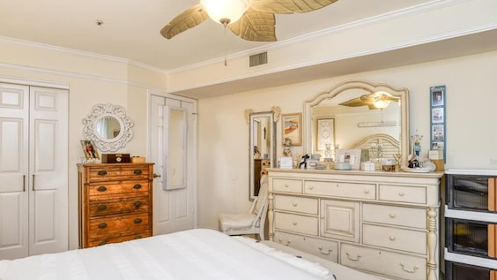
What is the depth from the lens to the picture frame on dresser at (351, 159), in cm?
330.2
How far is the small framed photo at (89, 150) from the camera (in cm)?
376.2
